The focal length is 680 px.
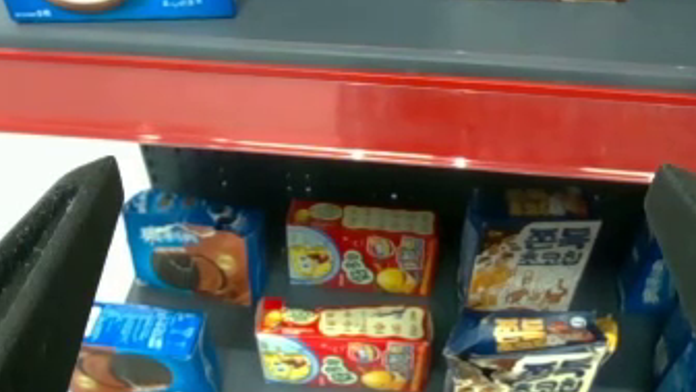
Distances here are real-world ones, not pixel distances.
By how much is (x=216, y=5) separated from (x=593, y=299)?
0.55 m

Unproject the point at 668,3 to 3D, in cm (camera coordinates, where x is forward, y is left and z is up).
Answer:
(34.3, -16.2, 9.7)

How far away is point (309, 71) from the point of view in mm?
316

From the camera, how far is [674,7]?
34.0 centimetres

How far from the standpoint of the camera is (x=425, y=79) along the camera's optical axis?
1.022 ft

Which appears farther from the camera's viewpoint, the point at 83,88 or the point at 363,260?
the point at 363,260

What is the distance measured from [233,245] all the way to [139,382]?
158 millimetres

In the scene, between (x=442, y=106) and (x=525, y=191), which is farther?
(x=525, y=191)

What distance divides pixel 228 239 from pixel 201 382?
0.472ft

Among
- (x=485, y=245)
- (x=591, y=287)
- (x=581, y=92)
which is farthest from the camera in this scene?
(x=591, y=287)

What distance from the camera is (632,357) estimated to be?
665 millimetres

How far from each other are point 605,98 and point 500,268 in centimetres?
35.2

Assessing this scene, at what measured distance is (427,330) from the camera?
0.61 metres

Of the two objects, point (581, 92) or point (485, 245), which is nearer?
point (581, 92)

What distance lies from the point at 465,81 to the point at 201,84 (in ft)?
0.41

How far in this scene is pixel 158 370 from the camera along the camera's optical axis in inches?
22.98

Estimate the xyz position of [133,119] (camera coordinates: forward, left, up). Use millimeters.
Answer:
(332, 107, 38)

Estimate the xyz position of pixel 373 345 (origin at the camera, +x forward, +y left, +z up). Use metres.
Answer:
(0.599, -0.024, -0.134)

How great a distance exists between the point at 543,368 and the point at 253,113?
0.32m

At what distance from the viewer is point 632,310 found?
2.315 ft

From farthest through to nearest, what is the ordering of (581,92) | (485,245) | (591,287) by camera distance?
(591,287)
(485,245)
(581,92)

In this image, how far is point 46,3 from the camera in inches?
12.80

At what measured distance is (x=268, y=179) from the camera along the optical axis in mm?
721
